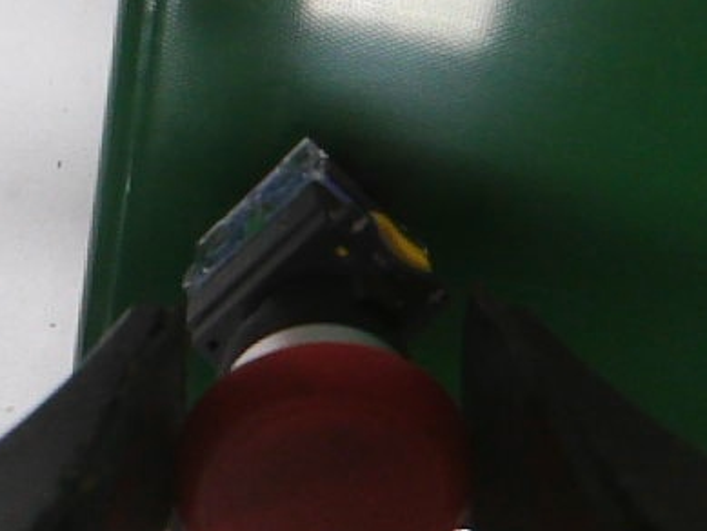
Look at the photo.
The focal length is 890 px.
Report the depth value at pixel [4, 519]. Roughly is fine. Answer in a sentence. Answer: Its depth is about 7 centimeters.
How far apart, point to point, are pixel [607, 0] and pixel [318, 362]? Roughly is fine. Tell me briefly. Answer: Straight line: 11 centimeters.
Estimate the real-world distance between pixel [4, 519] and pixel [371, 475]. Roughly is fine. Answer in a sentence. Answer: That's roughly 5 centimeters.
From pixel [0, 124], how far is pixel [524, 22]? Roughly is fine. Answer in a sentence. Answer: I'd say 15 centimeters.
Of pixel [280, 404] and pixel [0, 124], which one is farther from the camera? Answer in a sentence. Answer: Pixel [0, 124] is further away.
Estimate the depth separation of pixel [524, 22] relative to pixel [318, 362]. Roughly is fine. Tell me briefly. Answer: Just about 7 centimeters.
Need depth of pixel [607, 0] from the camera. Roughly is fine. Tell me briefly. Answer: Somewhere near 18 centimeters.
